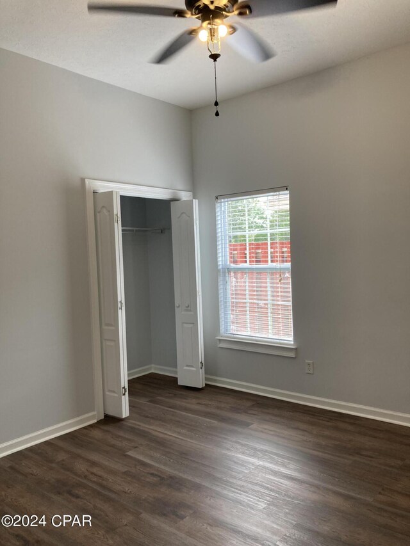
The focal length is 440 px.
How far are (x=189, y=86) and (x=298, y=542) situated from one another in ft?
12.7

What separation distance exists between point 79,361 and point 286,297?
6.72 ft

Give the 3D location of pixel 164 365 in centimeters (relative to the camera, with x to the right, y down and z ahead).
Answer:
(-50, 116, 558)

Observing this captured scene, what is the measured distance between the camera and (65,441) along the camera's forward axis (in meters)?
3.61

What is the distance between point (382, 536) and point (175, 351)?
11.3ft

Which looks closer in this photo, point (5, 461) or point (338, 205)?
point (5, 461)

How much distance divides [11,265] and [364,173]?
3018 millimetres

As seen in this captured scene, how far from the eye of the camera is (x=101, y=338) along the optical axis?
411cm

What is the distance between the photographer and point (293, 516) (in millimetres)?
2480

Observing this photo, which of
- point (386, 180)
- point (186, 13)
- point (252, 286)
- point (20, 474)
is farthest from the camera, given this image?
point (252, 286)

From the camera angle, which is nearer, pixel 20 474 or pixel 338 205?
pixel 20 474

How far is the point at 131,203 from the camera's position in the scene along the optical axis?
5543 millimetres

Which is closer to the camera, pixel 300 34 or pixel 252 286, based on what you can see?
pixel 300 34

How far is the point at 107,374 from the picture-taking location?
4.09 metres

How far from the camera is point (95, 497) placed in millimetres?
2766

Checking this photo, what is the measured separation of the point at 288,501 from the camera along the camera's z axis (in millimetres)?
2631

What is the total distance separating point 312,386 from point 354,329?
721 millimetres

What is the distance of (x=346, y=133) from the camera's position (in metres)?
3.91

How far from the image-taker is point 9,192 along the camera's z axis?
11.4 ft

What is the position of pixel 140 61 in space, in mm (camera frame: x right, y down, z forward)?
(-538, -1771, 3705)

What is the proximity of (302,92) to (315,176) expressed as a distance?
0.82 metres

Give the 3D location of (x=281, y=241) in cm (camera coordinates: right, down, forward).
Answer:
(76, -31, 441)

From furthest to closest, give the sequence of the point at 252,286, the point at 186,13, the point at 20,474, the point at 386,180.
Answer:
the point at 252,286 > the point at 386,180 > the point at 20,474 > the point at 186,13
